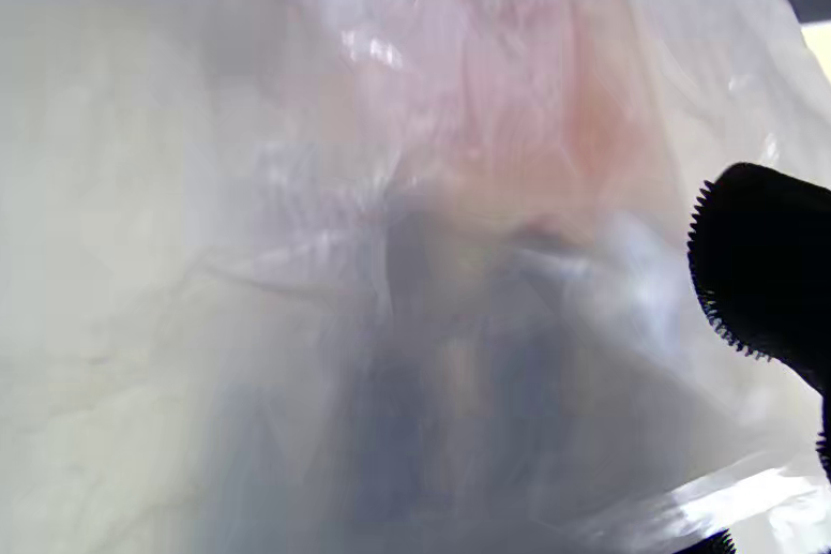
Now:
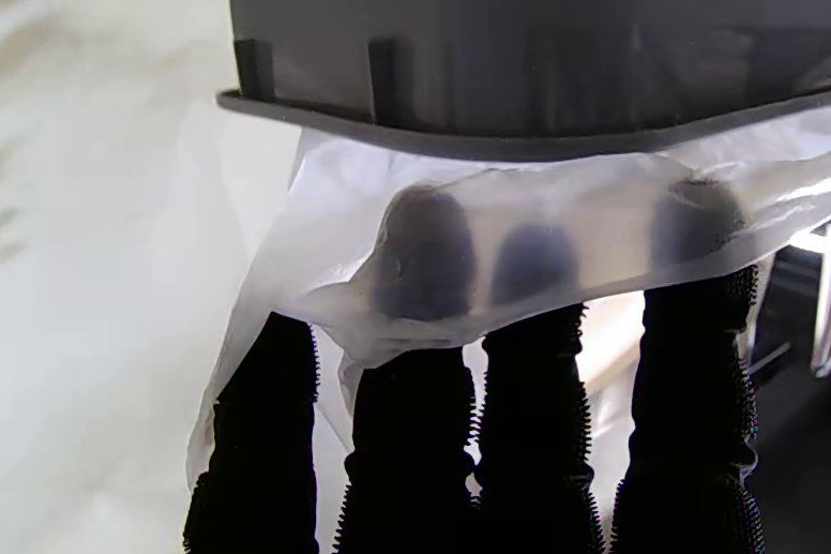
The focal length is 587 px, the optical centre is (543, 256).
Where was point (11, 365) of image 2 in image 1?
out of view
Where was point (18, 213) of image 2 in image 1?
out of view
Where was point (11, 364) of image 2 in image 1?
out of view
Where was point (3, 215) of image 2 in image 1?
out of view
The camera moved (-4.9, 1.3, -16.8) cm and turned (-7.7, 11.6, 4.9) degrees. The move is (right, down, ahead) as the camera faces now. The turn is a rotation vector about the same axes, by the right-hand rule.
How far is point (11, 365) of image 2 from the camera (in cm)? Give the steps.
In image 1: out of view, so can't triangulate
Estimated depth ≈ 36.6 cm
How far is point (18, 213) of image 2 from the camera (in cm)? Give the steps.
In image 1: out of view, so can't triangulate
Estimated depth ≈ 36.0 cm
